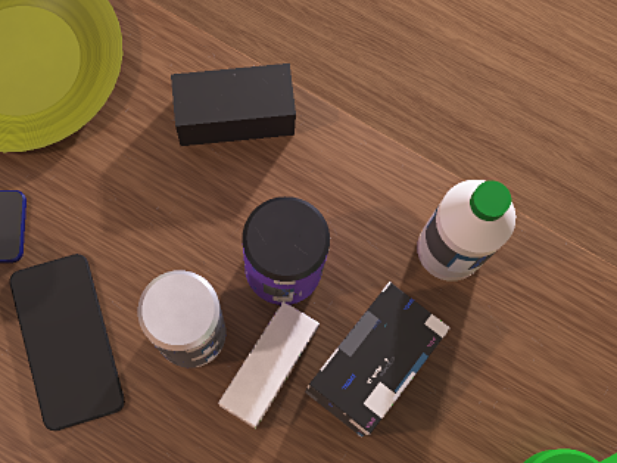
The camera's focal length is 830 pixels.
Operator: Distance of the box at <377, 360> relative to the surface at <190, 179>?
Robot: 26.4 centimeters
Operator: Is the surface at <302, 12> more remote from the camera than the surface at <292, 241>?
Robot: yes
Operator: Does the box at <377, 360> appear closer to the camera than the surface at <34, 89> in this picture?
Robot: yes
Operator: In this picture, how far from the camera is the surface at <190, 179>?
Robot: 82.2 centimeters
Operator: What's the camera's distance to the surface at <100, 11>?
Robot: 84.8 centimeters
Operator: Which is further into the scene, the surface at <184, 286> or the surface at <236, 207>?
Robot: the surface at <236, 207>
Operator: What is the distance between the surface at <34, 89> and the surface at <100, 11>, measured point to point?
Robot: 10.4 centimeters
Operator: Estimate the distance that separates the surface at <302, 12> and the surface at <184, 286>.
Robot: 129.4 centimeters
